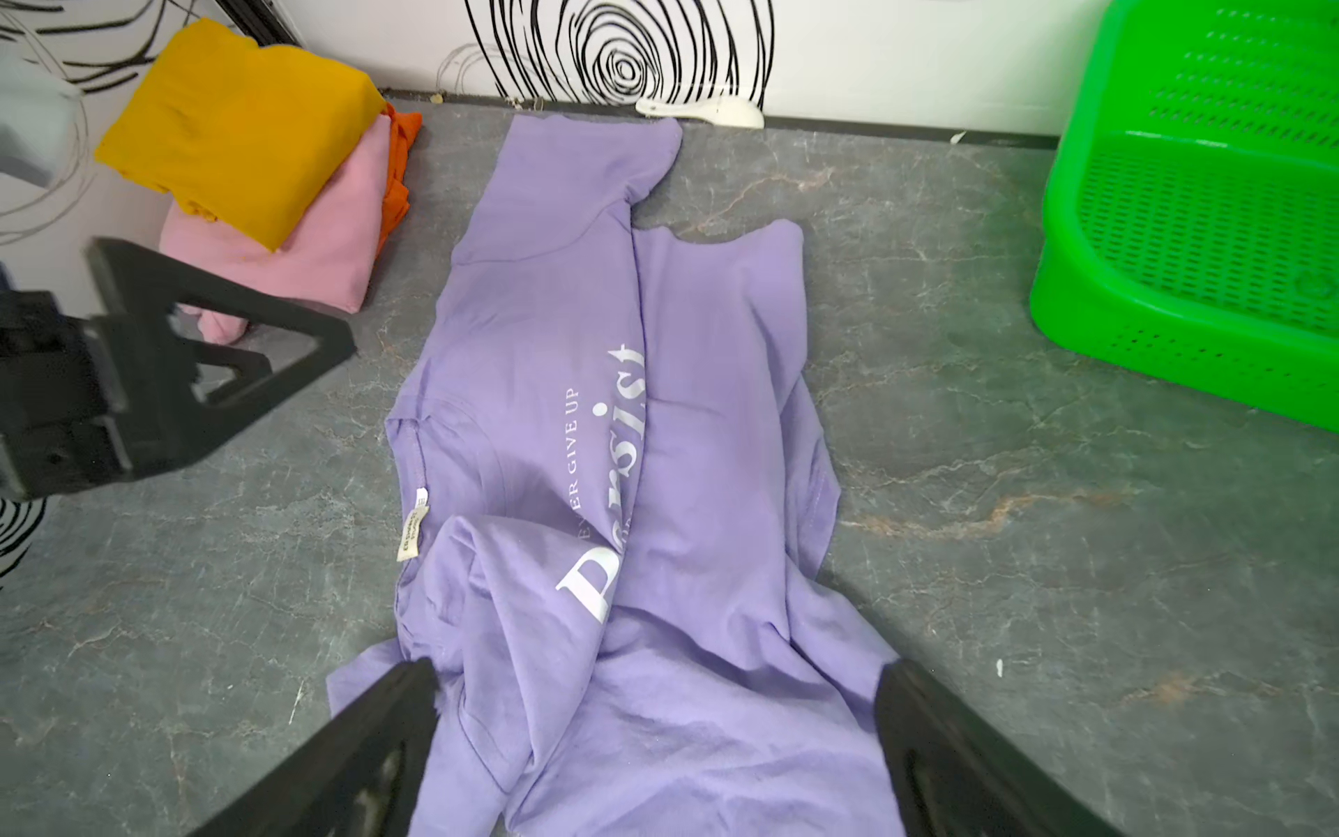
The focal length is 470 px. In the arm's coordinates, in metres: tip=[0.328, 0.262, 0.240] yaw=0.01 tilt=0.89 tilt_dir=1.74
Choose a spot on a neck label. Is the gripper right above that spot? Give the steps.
Neck label: pixel (411, 541)
Going straight down, the gripper lands at: (722, 651)
Gap right in the image ≈ -0.226 m
Gap up in the image ≈ 0.067 m
Image right, in the arm's axes = (cos(yaw), sin(yaw)) = (cos(0.01), sin(0.01)) = (1.000, 0.010)
Image up, in the arm's axes = (-sin(yaw), cos(yaw)) = (-0.010, 1.000)
Move = gap right * image right + gap up * image up = -0.226 * (1.000, 0.010) + 0.067 * (-0.010, 1.000) = (-0.227, 0.065) m
New position = tip + move = (0.328, 0.262) + (-0.227, 0.065) = (0.101, 0.327) m
Length of the move = sqrt((-0.227)^2 + 0.065^2) = 0.236 m
Lined up (within 0.02 m)? 0.236 >= 0.02, so no
